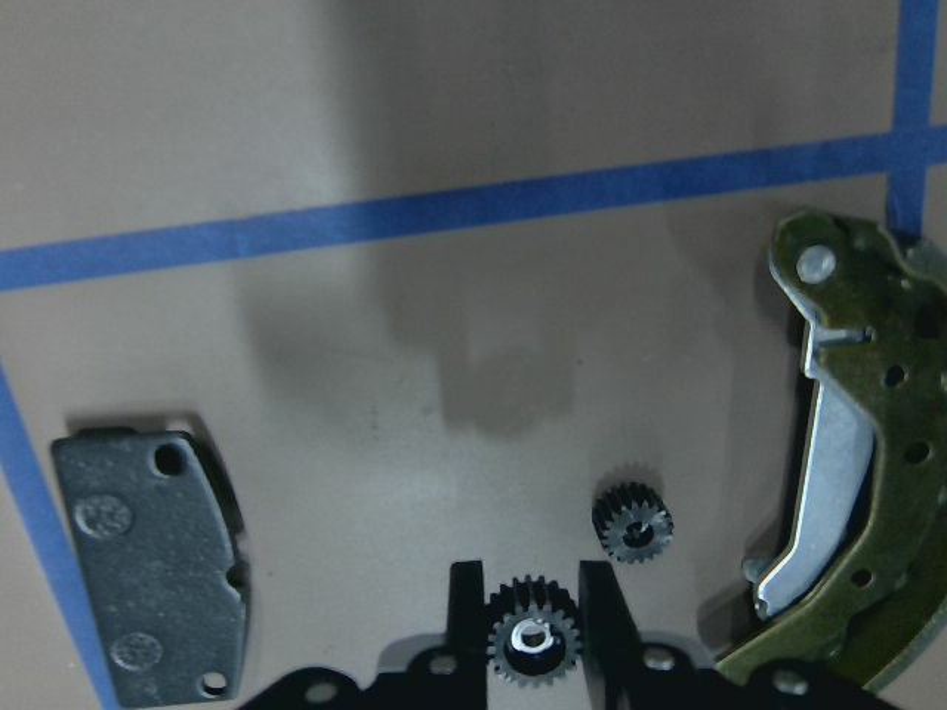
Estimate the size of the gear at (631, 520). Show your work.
Actual span ≈ 2.3 cm
Edges: (615, 487), (650, 558)
Span in pixels = √((650 − 615)² + (558 − 487)²) = 79 px
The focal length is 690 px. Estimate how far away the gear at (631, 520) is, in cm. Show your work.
Distance from the camera = focal length × actual span ÷ span in pixels = 690 × 2.3 ÷ 79 = 20.1 cm
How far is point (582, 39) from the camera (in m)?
0.162
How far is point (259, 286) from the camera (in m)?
0.175
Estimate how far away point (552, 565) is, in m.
0.213
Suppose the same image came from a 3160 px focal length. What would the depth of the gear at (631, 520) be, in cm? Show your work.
Distance from the camera = focal length × actual span ÷ span in pixels = 3160 × 2.3 ÷ 79 = 92.0 cm
